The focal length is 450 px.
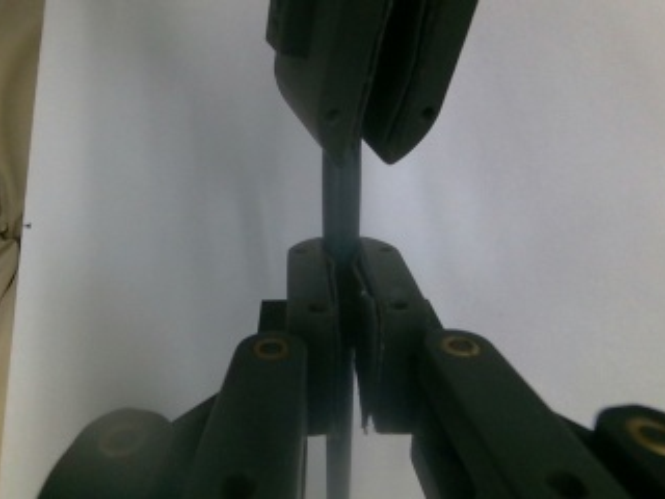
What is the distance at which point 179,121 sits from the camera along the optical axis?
0.598 feet

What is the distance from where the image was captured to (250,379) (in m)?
0.062

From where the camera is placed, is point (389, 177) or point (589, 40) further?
point (589, 40)

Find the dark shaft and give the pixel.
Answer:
(339,196)

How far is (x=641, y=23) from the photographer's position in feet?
0.716

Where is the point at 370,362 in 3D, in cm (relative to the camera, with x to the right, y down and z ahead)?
(0.6, 1.9, 7.8)

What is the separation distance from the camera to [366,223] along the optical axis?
6.97 inches

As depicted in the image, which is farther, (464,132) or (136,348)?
(464,132)

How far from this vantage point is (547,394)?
166mm

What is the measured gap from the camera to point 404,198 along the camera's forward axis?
18.2cm

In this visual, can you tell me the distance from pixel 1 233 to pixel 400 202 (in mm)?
281

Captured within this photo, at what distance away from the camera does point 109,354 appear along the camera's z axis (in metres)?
0.154

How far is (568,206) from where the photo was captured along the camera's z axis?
0.615 ft

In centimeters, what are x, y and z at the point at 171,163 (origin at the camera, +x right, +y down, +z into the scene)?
(-6.5, -3.5, 17.7)

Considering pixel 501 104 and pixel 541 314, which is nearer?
pixel 541 314

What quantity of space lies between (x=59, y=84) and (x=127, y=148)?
44 mm

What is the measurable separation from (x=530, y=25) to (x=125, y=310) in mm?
214

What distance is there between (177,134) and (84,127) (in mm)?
39
